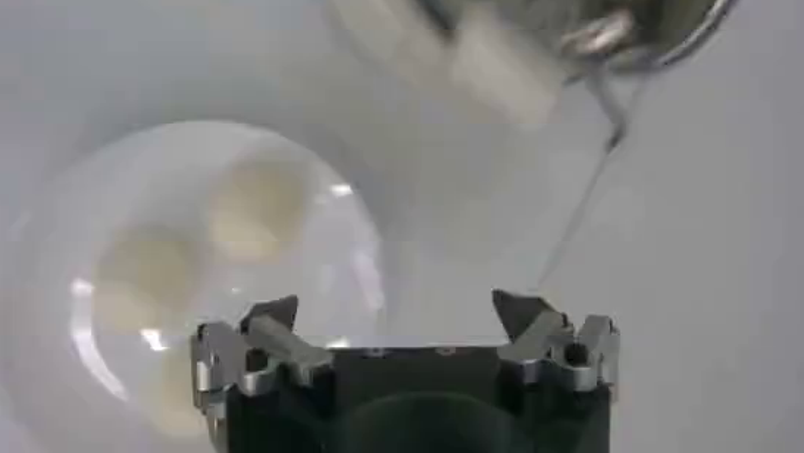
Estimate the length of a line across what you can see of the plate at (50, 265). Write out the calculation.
Actual span: about 29.7 cm
Edge pixels: (15, 397), (334, 171)
Apparent span = sqrt((334 - 15)^2 + (397 - 171)^2) = 391 px
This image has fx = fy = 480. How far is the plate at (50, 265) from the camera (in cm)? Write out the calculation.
Distance from the camera = focal length * actual span / apparent span = 480 * 29.7 / 391 = 36.5 cm
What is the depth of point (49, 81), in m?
0.352
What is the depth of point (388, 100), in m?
0.469
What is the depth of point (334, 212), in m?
0.436
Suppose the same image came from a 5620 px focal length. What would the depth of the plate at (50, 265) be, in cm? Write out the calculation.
Distance from the camera = focal length * actual span / apparent span = 5620 * 29.7 / 391 = 426.9 cm
